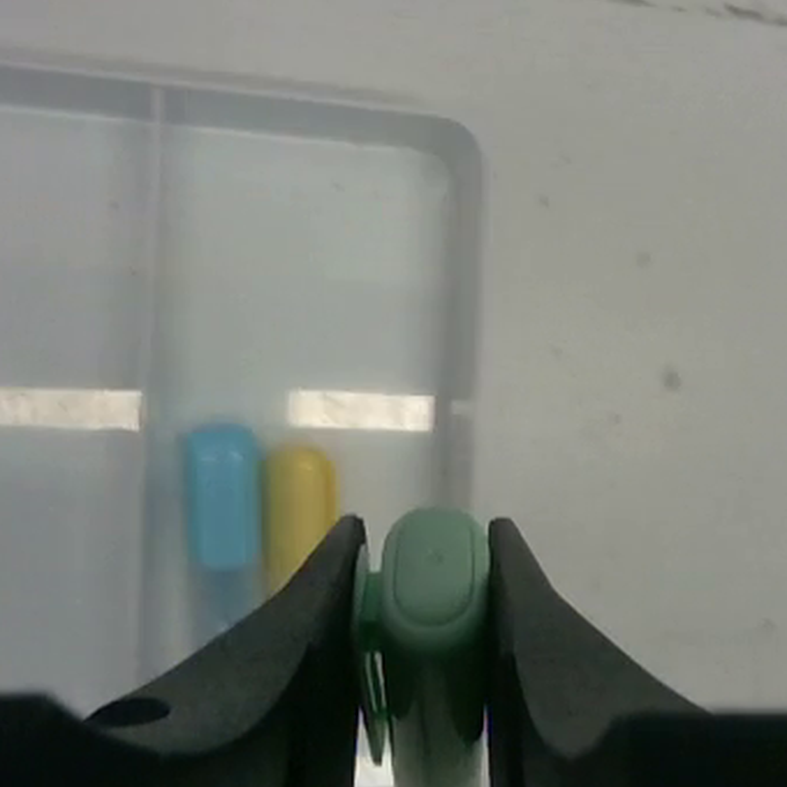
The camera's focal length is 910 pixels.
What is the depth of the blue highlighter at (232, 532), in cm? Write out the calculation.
Real size ~ 2.3 cm
Opposite edges: (188, 532), (260, 532)
Size in the image = 260 - 188 = 72 px
Depth = focal length * real size / size in the image = 910 * 2.3 / 72 = 29.1 cm
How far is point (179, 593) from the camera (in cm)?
30.5
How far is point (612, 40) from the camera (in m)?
0.351
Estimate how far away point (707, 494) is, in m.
0.360
